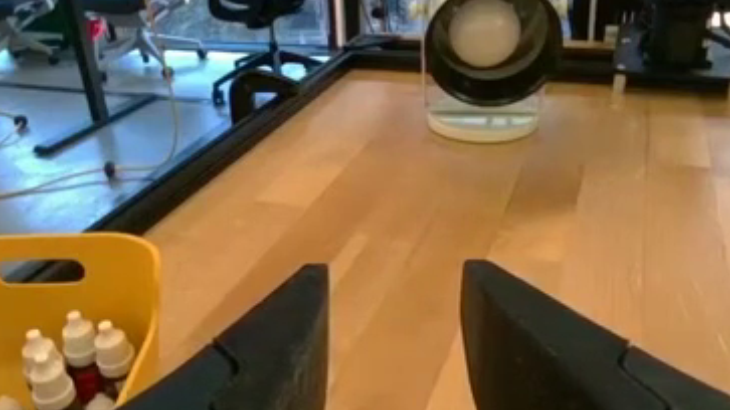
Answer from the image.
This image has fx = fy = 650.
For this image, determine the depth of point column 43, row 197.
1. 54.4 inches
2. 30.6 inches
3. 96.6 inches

3

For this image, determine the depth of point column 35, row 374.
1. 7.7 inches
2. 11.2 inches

2

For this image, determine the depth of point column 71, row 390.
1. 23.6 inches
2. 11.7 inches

2

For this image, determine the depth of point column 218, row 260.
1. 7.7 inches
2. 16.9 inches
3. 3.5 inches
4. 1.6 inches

2

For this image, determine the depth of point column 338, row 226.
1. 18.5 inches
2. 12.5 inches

1

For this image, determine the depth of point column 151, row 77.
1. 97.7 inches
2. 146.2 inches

2

